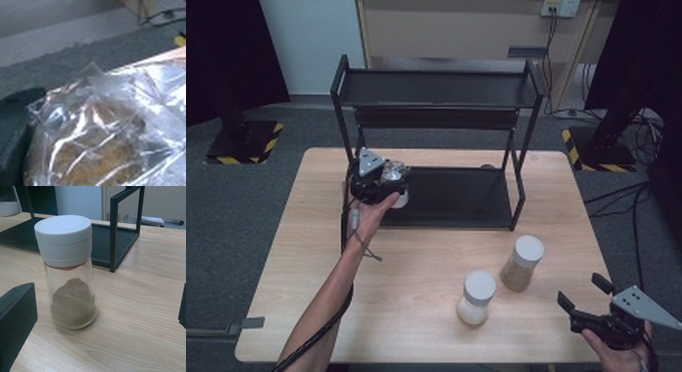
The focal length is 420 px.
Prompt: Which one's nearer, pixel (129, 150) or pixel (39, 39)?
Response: pixel (129, 150)

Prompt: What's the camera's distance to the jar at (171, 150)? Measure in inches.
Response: ~2.9 inches

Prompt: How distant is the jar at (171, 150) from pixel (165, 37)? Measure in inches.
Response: ~67.5 inches

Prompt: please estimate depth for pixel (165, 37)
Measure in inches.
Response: ~68.7 inches

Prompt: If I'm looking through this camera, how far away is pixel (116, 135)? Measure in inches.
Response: ~3.0 inches

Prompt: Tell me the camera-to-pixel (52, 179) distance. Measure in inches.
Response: ~2.9 inches

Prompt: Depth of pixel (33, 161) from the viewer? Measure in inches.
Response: ~3.1 inches

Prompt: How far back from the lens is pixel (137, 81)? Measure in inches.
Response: ~3.4 inches

